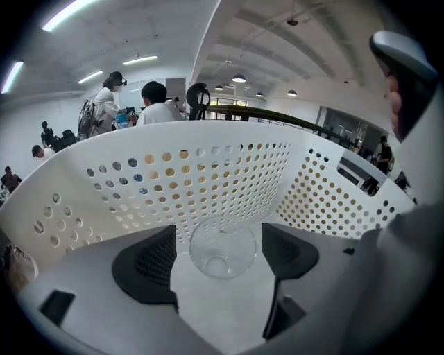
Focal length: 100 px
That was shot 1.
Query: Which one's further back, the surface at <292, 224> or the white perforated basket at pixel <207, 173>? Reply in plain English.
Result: The surface at <292, 224> is the farther one.
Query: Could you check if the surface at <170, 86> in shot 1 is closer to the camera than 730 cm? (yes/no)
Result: yes
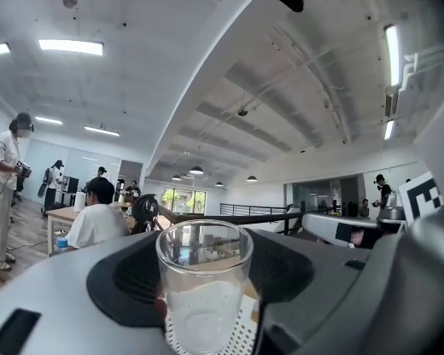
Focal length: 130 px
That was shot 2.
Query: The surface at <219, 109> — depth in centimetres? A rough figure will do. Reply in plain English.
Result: The depth is 342 cm.
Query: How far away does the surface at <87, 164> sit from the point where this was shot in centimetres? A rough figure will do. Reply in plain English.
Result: 321 cm.
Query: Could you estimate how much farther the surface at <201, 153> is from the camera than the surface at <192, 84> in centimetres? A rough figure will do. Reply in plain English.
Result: 533 cm behind.
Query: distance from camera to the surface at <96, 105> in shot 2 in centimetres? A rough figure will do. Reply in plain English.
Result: Roughly 256 cm from the viewpoint.
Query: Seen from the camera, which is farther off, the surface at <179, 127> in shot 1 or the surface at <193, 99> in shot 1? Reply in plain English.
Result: The surface at <193, 99> in shot 1 sits farther back.
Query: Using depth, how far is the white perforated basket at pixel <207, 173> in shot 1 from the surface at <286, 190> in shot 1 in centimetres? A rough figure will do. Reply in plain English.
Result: Estimated: 20 cm.
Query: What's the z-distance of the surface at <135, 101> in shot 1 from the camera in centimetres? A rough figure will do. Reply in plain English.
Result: Looks like 319 cm.
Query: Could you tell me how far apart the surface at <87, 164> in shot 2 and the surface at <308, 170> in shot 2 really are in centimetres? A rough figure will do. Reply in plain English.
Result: About 885 cm, straight-line.
